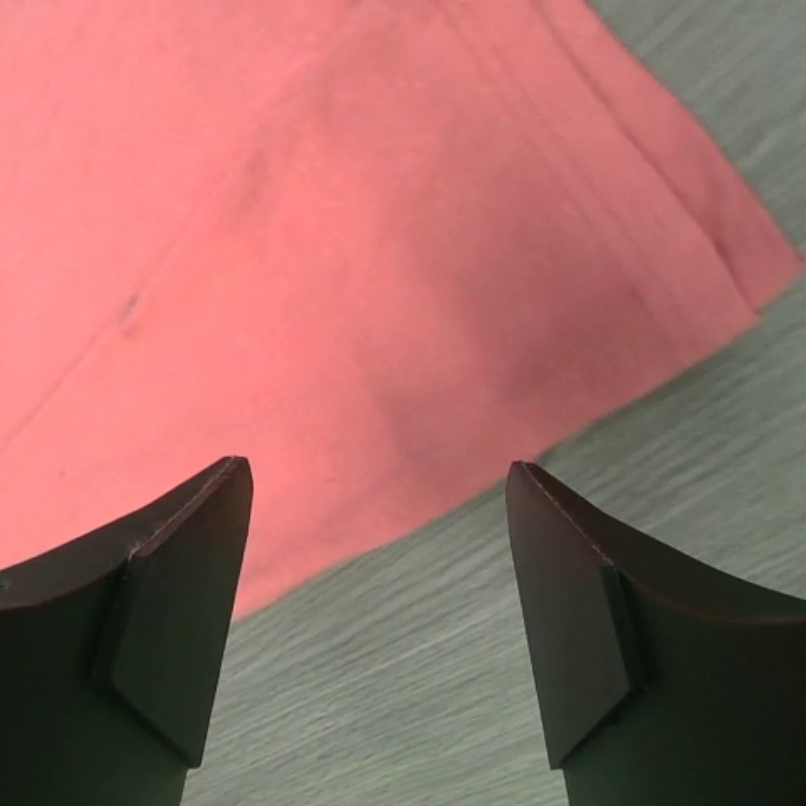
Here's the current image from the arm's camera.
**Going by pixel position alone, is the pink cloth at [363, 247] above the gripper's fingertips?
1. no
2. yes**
2.

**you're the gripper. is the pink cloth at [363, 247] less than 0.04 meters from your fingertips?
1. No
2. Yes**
1.

